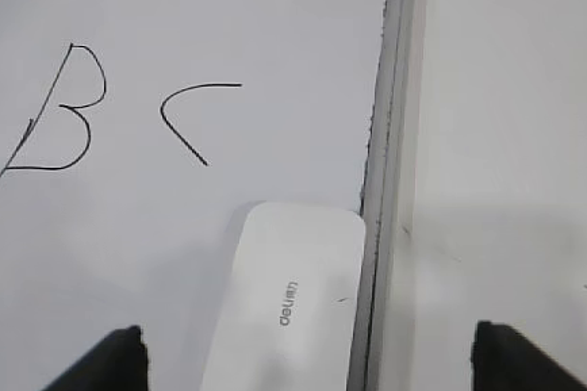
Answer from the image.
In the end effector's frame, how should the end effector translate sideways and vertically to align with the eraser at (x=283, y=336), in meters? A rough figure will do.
Left 0.01 m; down 0.09 m.
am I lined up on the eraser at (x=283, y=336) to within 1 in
Nope.
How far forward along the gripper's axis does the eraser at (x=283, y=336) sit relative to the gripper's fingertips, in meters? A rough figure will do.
0.15 m.
